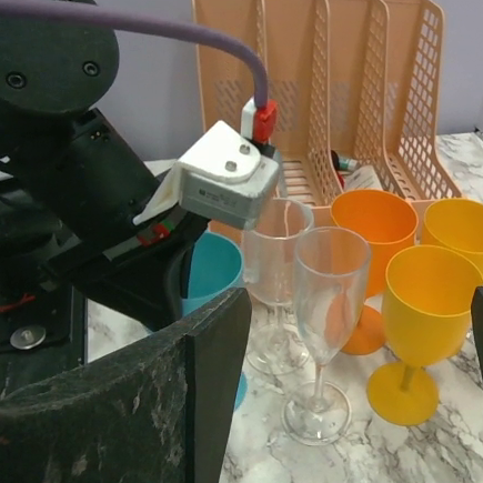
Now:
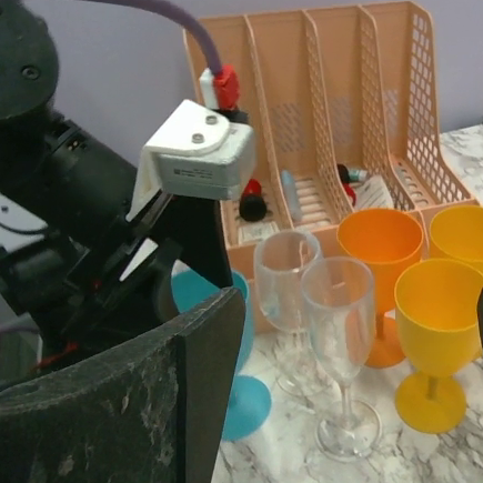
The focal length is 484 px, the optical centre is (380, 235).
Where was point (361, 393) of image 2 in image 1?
[333, 378]
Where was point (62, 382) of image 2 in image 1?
on the gripper
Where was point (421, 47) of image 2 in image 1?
[428, 43]
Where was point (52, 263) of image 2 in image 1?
[21, 203]
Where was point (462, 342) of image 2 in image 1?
[450, 331]
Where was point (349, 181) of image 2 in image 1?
[338, 168]
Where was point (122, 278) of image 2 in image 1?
moved
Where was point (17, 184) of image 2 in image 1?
moved
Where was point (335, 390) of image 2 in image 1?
[308, 370]
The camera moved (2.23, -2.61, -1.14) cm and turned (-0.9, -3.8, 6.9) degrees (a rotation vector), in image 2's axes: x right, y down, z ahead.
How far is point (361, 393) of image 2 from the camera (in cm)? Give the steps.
In image 1: (333, 378)
Lens distortion: small
Corrected for the turn = (333, 378) rotated by (0.9, 3.8, -6.9) degrees = (382, 372)
Disparity in x = 382 - 361 = 21 px
Pixels from centre = 382 - 380 = 2 px
Depth = (focal length × move right - pixels from centre × move ahead) / disparity = (484 × 2.23 - 2 × (-1.14)) / 21 = (1079.32 - (-2.28)) / 21 = 1081.6 / 21 = 51.5 cm
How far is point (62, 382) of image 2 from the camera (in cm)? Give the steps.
In image 1: it moves with the camera, so can't triangulate
Depth by eye ≈ 7.8 cm
